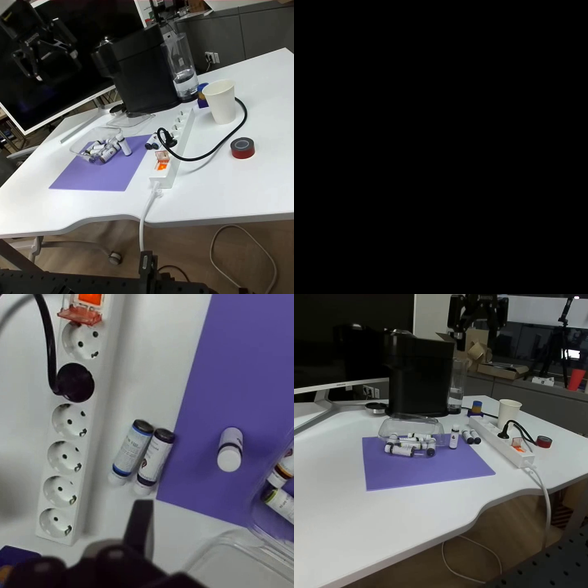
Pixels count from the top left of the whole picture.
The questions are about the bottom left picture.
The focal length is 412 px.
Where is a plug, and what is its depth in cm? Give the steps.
Position in the image: (74, 383)
Opposite edges: (70, 400), (81, 365)
Size in pixels = sqrt((81 - 70)**2 + (400 - 365)**2) = 37 px
Actual size ~ 3.7 cm
Depth = focal length * actual size / size in pixels = 412 * 3.7 / 37 = 41.2 cm
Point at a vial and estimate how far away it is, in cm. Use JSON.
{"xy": [230, 449], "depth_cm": 38.3}
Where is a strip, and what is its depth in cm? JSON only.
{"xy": [69, 439], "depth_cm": 44.1}
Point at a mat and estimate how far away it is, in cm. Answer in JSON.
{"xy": [288, 339], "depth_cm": 41.0}
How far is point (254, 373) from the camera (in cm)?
42.7
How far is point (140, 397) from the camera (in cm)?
45.2
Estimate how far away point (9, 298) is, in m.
0.429
